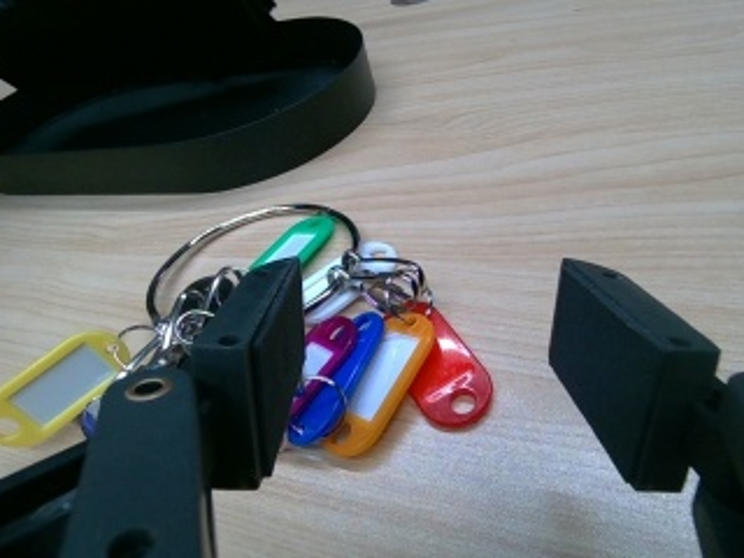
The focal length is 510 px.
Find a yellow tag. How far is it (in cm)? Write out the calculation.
Location: (40, 401)
Opposite edges: (36, 364), (74, 417)
Size in pixels = sqrt((74 - 36)^2 + (417 - 364)^2) = 65 px
Physical size: about 2.1 cm
Distance from the camera = focal length * physical size / size in pixels = 510 * 2.1 / 65 = 16.5 cm
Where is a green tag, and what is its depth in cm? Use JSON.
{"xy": [308, 235], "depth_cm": 20.7}
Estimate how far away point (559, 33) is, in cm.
30.7
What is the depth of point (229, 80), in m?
0.38
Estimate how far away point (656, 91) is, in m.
0.24
